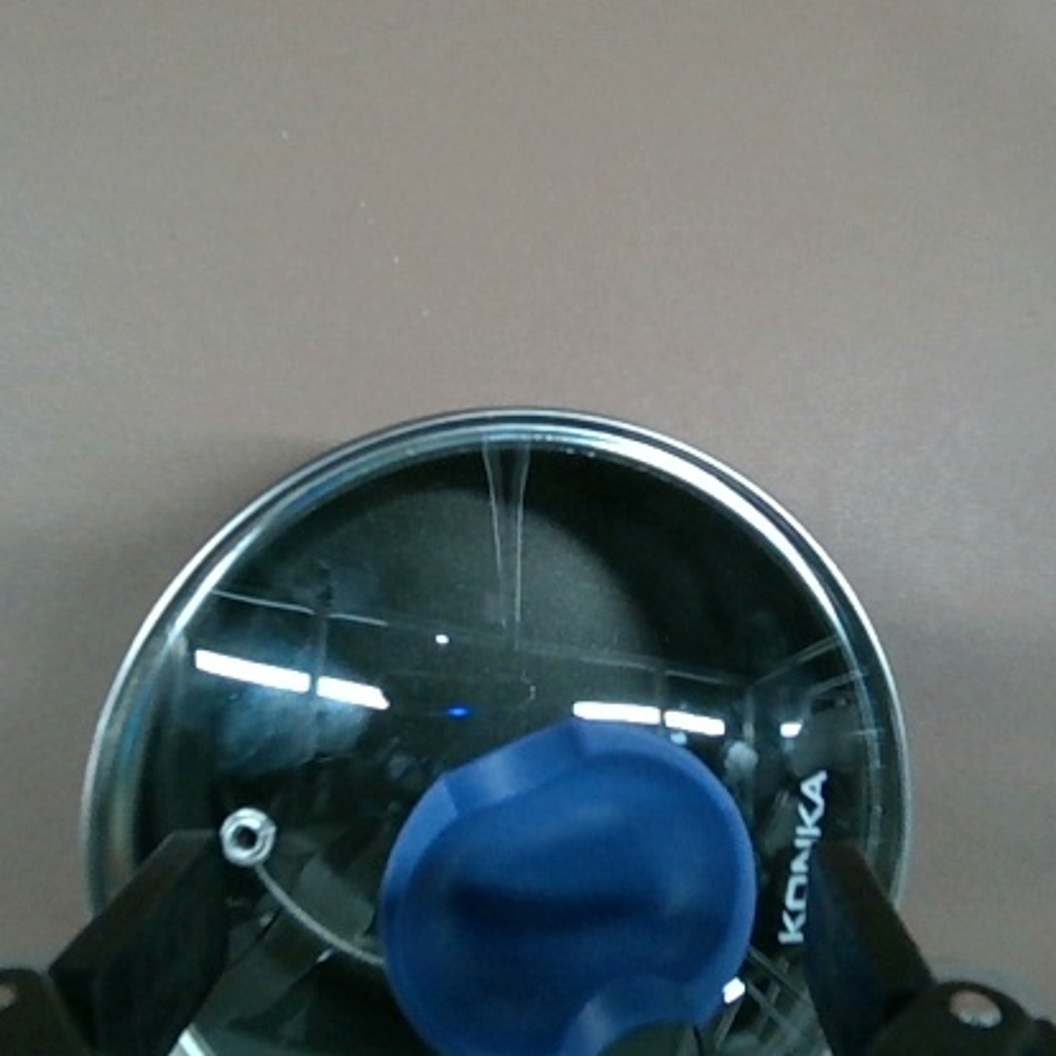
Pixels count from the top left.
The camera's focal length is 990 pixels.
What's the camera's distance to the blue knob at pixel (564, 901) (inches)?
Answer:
6.1
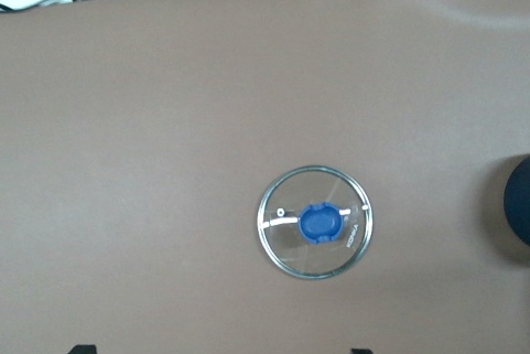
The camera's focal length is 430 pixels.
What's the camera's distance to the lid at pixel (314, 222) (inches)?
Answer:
23.6
